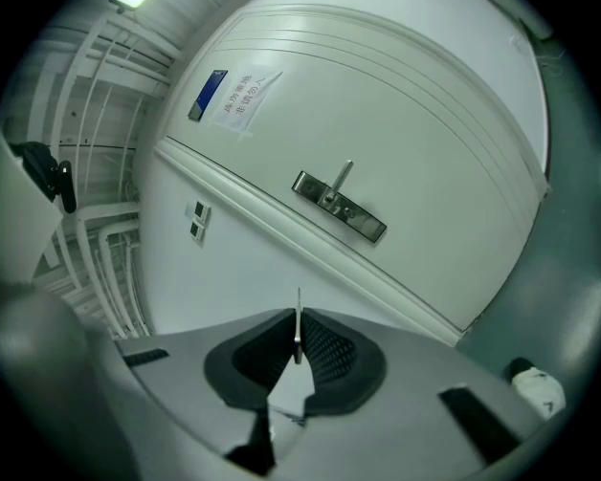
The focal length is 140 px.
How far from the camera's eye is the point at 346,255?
486mm

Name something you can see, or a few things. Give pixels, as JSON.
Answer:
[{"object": "blue plate", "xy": [210, 95]}, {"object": "white door", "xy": [423, 140]}, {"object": "paper notice", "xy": [243, 100]}, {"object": "key", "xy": [299, 319]}]

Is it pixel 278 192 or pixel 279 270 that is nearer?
pixel 278 192

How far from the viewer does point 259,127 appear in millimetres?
435

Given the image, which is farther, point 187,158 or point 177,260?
point 177,260

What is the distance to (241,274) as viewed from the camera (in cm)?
61.7

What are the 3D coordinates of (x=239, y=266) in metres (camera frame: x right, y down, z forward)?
(-0.269, 0.115, 0.607)

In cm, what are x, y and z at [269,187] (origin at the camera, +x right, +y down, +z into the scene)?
(-11.0, -18.6, 48.8)

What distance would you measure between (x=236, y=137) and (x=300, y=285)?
63.6 cm

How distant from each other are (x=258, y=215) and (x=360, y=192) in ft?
1.15

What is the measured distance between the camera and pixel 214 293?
27.70 inches

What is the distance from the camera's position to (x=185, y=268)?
0.72 meters

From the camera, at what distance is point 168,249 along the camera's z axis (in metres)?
0.73

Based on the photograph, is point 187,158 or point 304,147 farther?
point 187,158

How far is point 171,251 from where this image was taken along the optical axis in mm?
728

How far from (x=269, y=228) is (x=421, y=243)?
53.3 centimetres

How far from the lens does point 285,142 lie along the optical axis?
1.421 feet

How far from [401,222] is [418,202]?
89 millimetres
